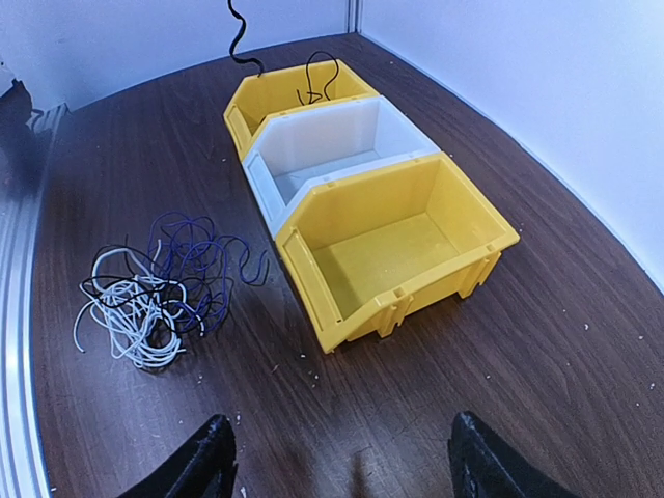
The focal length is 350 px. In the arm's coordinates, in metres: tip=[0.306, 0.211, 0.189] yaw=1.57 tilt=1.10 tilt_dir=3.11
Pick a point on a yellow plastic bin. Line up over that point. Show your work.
Yellow plastic bin: at (384, 243)
Spot straight below the gripper: (332, 468)
Gap right in the picture ≈ 0.055 m
Gap up in the picture ≈ 0.212 m
Picture right, in the arm's axes = (cos(yaw), sin(yaw)) = (cos(1.57), sin(1.57)) = (0.001, 1.000)
Picture up, in the arm's axes = (-sin(yaw), cos(yaw)) = (-1.000, 0.001)
Move = gap right × picture right + gap up × picture up = 0.055 × (0.001, 1.000) + 0.212 × (-1.000, 0.001) = (-0.212, 0.055) m
New position = tip + move = (0.306, 0.211) + (-0.212, 0.055) = (0.094, 0.266) m
Length of the move = √((-0.212)² + 0.055²) = 0.219 m
Lined up already (within 0.02 m)? 0.219 ≥ 0.02, so no
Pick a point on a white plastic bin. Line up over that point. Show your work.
White plastic bin: at (305, 149)
Spot straight below the gripper: (332, 468)
Gap right in the picture ≈ -0.030 m
Gap up in the picture ≈ 0.327 m
Picture right, in the arm's axes = (cos(yaw), sin(yaw)) = (cos(1.57), sin(1.57)) = (0.001, 1.000)
Picture up, in the arm's axes = (-sin(yaw), cos(yaw)) = (-1.000, 0.001)
Move = gap right × picture right + gap up × picture up = -0.030 × (0.001, 1.000) + 0.327 × (-1.000, 0.001) = (-0.327, -0.030) m
New position = tip + move = (0.306, 0.211) + (-0.327, -0.030) = (-0.021, 0.181) m
Length of the move = √((-0.327)² + (-0.030)²) = 0.328 m
Lined up already (within 0.02 m)? 0.328 ≥ 0.02, so no
